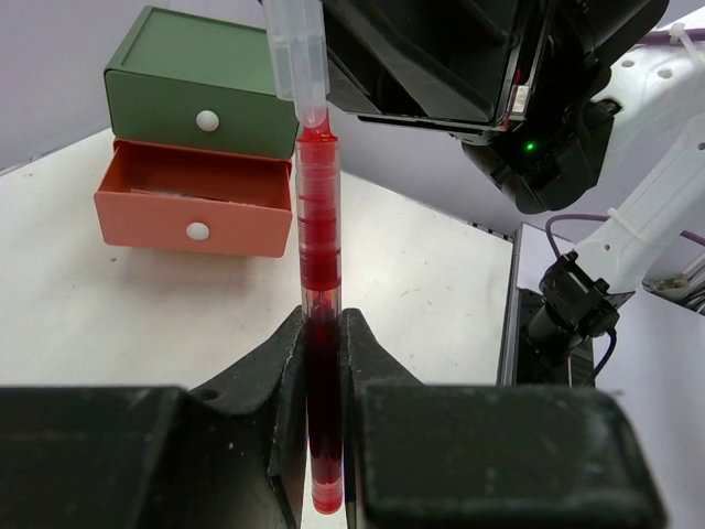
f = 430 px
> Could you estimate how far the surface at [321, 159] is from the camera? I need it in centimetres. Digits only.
8.9
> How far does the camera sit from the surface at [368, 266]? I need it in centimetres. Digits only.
61.9
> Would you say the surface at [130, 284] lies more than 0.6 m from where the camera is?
No.
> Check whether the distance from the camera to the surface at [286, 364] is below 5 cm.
No.
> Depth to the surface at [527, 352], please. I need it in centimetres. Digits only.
55.5
